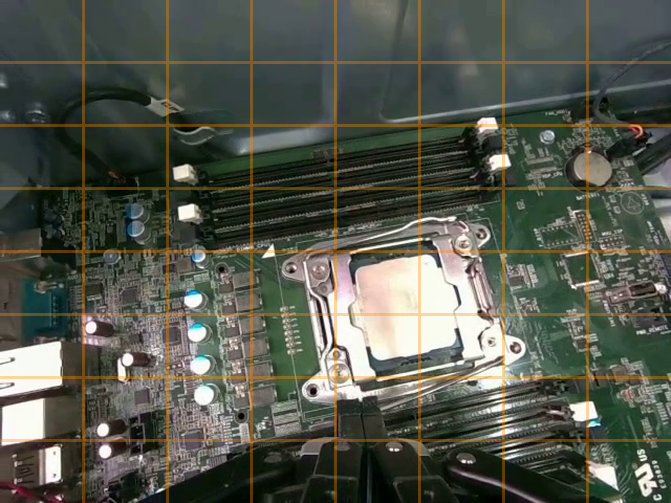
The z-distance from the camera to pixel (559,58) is 0.19 metres.
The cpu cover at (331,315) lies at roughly 0.19 metres from the camera.
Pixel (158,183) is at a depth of 0.21 metres.
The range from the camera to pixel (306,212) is 0.20 metres.
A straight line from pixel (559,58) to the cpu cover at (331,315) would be 0.16 metres long.
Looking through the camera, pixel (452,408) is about 0.18 metres away.
